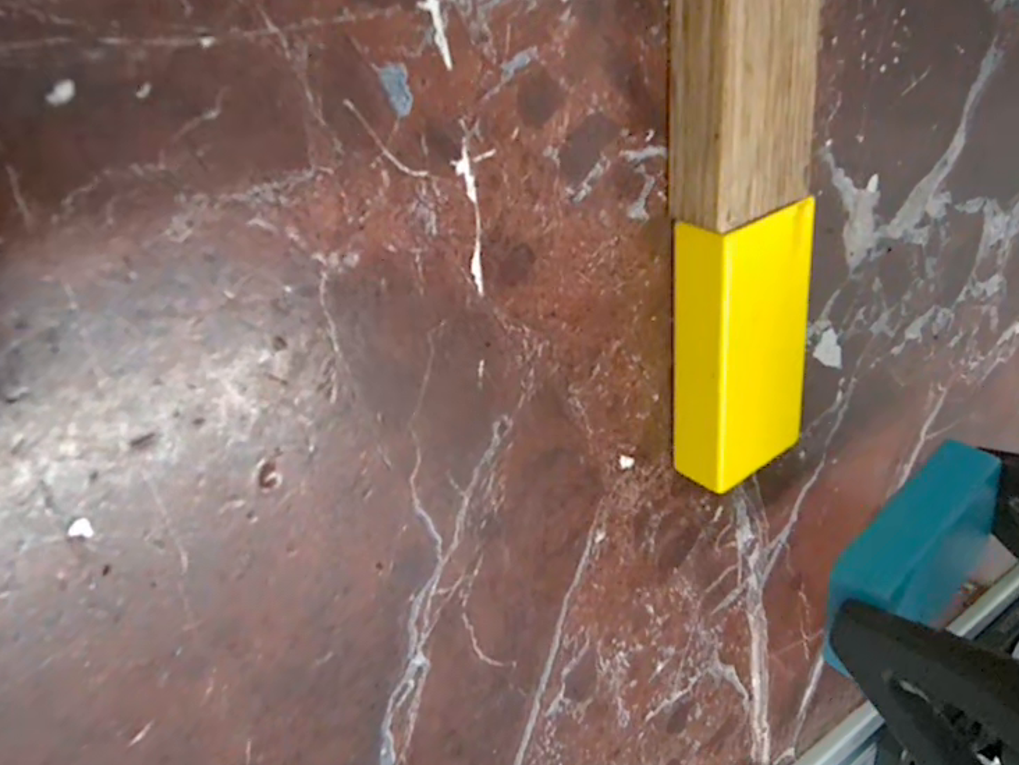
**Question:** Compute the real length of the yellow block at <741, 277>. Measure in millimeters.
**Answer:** It measures roughly 59 mm.

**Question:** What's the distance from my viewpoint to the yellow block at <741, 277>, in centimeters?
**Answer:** Around 19.6 cm.

